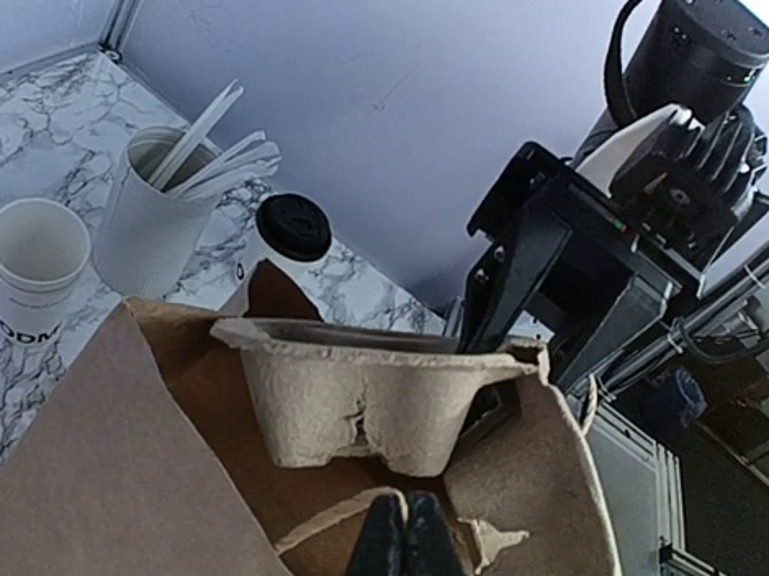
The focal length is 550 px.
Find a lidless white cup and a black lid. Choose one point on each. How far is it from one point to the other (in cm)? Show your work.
Lidless white cup: pixel (38, 243), depth ≈ 37.9 cm
Black lid: pixel (293, 225), depth ≈ 58.0 cm
Gap across the image ≈ 17.8 cm
Depth gap = 58.0 - 37.9 = 20.1 cm
Total distance = √(gap across the image² + depth gap²) = √(17.8² + 20.1²) = 26.8 cm
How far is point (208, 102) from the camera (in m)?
0.841
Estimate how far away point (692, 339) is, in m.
0.749
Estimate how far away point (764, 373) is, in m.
2.630
